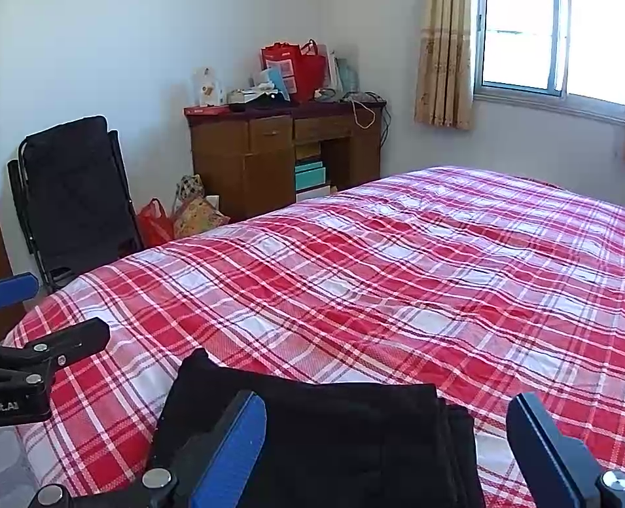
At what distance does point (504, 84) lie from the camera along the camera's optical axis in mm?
2060

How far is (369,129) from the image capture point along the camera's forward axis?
2528mm

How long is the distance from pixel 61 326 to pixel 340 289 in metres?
0.433

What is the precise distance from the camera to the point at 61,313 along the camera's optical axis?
0.524 m

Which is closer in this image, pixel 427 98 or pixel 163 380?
pixel 163 380

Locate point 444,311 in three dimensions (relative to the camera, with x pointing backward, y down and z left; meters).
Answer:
(-0.540, 0.081, -0.184)

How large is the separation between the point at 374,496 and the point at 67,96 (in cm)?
221.3

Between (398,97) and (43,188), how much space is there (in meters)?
2.191

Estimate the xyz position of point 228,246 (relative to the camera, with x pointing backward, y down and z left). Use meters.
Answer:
(-0.727, -0.015, 0.154)

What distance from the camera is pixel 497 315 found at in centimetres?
52.1

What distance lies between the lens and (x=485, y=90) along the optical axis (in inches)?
82.96

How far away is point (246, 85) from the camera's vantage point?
241.9 cm

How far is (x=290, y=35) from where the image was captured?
8.317 ft

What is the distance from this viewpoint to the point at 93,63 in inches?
68.69

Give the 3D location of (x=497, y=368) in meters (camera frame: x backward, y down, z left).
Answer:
(-0.420, 0.133, -0.213)

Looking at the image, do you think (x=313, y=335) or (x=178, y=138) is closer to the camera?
(x=313, y=335)

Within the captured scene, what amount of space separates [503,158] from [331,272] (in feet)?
6.320

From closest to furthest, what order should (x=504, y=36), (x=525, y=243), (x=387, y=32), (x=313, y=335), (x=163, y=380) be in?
(x=163, y=380) → (x=313, y=335) → (x=525, y=243) → (x=504, y=36) → (x=387, y=32)

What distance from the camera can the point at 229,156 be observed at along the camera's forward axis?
203.6 centimetres

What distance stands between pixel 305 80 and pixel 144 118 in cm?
102.3

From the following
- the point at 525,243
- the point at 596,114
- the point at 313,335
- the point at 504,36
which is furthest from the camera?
the point at 504,36

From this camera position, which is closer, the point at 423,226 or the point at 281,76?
the point at 423,226

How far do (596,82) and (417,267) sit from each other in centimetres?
194.3
